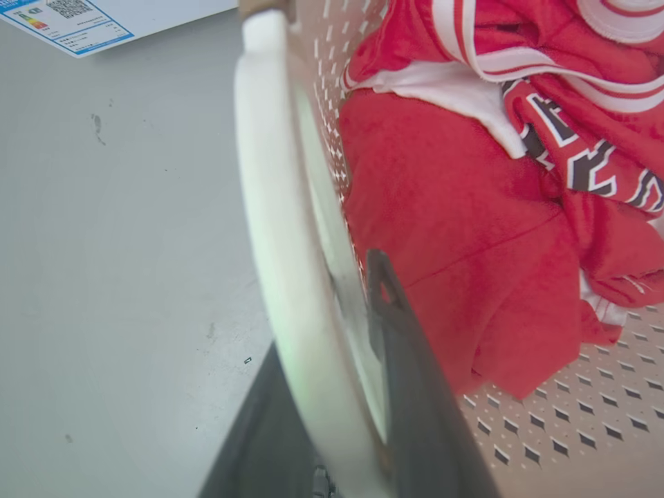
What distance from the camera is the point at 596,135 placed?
0.18 meters

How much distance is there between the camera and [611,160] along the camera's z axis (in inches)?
7.07

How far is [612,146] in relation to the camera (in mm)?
179

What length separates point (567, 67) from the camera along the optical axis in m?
0.17
